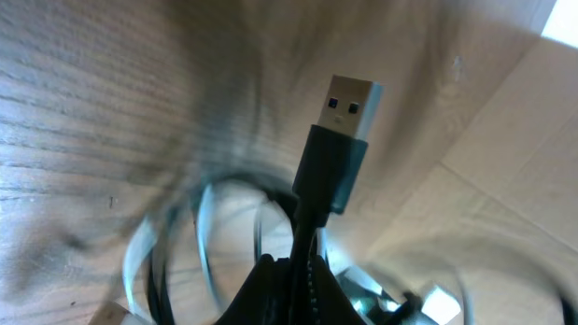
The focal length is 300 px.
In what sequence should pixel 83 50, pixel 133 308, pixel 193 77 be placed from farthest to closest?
pixel 133 308
pixel 193 77
pixel 83 50

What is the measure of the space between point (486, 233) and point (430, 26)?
0.72m

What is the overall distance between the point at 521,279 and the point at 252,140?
87.9cm

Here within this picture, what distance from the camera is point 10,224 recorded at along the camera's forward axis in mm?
118

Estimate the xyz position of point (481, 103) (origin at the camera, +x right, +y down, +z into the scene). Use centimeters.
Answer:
(48.6, -15.0, 75.6)

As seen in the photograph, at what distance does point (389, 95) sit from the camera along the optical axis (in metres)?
0.31

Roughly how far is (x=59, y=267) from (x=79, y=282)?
0.068 ft

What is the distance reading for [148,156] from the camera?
0.14 m

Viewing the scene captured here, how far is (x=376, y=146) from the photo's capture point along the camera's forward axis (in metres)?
0.38

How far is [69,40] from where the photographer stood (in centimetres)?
9.6

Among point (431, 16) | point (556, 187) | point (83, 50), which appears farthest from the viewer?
point (556, 187)

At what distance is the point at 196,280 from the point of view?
0.26 metres

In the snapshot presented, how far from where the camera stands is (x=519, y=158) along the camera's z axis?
2.530 feet

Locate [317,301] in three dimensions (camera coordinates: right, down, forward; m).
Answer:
(0.006, 0.030, 0.065)

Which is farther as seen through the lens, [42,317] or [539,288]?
[539,288]

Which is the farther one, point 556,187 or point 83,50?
point 556,187

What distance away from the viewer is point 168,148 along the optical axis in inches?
5.92

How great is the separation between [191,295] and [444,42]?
0.36 metres

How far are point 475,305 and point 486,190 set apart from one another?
0.31m

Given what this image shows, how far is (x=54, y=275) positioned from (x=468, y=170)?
3.028ft

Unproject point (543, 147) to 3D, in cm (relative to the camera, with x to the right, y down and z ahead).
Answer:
(64.0, -3.9, 74.6)

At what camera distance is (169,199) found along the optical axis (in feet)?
0.57

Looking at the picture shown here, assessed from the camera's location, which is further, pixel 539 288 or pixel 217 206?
pixel 539 288
